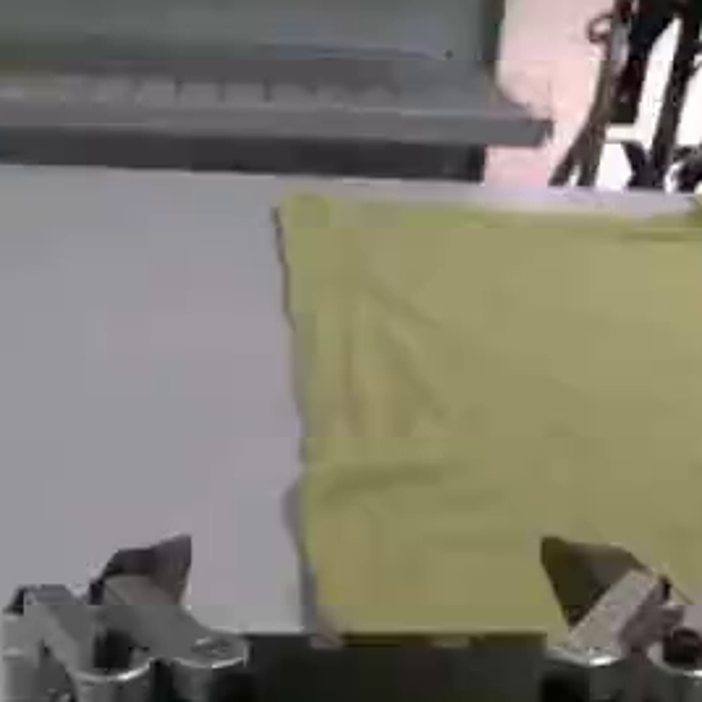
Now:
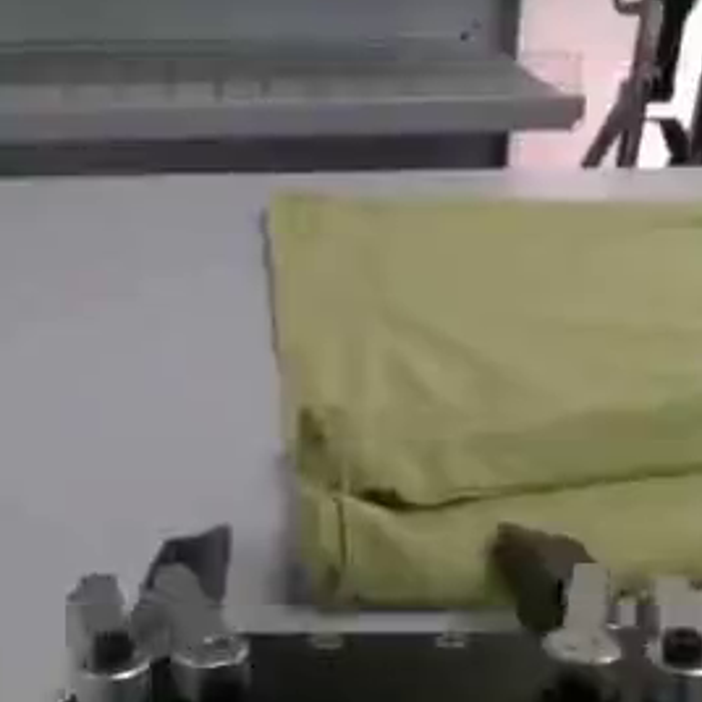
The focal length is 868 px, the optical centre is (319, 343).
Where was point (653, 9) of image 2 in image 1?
[618, 40]
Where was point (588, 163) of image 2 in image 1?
[555, 181]
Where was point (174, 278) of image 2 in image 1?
[208, 256]
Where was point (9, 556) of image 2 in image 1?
[113, 438]
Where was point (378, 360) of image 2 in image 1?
[370, 325]
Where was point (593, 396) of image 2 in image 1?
[529, 359]
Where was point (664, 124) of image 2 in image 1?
[627, 147]
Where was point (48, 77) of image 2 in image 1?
[64, 70]
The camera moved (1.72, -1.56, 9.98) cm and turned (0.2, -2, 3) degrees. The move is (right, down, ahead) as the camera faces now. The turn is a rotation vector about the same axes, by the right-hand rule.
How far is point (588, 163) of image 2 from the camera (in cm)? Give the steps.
In image 1: (555, 181)
Lens distortion: small
Corrected for the turn = (555, 181) rotated by (-0.2, 2, -3) degrees = (579, 169)
Shift in x = 579 − 588 = -9 px, too small to triangulate
Depth ≈ 138.6 cm
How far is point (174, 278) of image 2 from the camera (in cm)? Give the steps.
In image 1: (208, 256)
Lens distortion: small
Corrected for the turn = (208, 256) rotated by (-0.2, 2, -3) degrees = (234, 265)
Shift in x = 234 − 174 = 60 px
Pixels from centre = 234 − 319 = -85 px
Depth = (focal length × move right − pixels from centre × move ahead) / shift = (868 × 1.72 − (-85) × 9.98) / 60 = (1492.96 − (-848.3)) / 60 = 2341.26 / 60 = 39.0 cm
